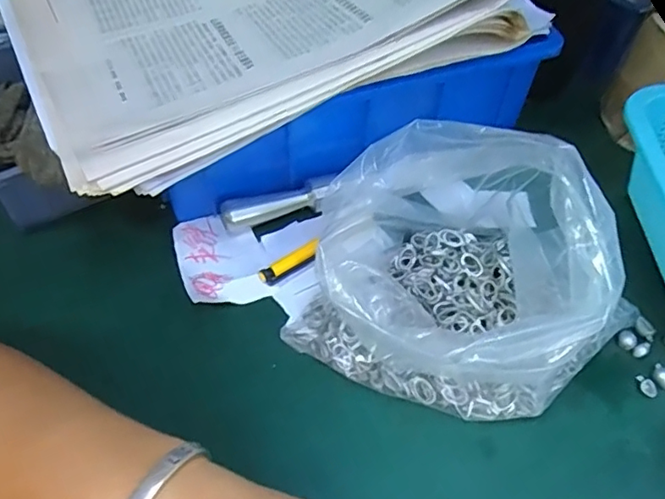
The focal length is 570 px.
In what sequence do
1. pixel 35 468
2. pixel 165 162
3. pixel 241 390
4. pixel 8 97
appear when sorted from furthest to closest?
1. pixel 8 97
2. pixel 241 390
3. pixel 165 162
4. pixel 35 468

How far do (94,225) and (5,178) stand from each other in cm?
6.0

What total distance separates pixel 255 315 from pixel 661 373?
231 millimetres

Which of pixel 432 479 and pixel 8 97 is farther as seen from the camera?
pixel 8 97

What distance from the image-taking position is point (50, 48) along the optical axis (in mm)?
341

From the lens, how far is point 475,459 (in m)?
0.289

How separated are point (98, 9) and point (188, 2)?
5.5 centimetres

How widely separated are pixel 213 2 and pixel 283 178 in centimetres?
12.0

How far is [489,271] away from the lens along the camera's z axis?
1.088ft

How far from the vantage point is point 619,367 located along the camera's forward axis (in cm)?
32.1

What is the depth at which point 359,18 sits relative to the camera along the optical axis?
12.96 inches

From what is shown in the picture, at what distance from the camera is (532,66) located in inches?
15.18

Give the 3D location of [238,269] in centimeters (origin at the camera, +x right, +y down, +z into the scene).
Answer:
(-5.9, 1.2, 35.4)

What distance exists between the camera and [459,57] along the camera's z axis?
0.333m

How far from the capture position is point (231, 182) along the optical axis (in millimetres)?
376

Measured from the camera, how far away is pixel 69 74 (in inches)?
12.92

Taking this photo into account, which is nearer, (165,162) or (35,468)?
(35,468)

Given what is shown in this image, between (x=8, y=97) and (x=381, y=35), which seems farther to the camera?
(x=8, y=97)

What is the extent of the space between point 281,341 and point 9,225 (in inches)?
7.74

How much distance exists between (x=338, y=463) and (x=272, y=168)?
190mm

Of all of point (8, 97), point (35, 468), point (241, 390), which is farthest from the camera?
point (8, 97)

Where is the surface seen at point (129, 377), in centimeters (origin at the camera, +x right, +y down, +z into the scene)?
(-11.2, 7.1, 31.1)

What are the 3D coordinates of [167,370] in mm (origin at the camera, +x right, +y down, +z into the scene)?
(-92, 67, 314)
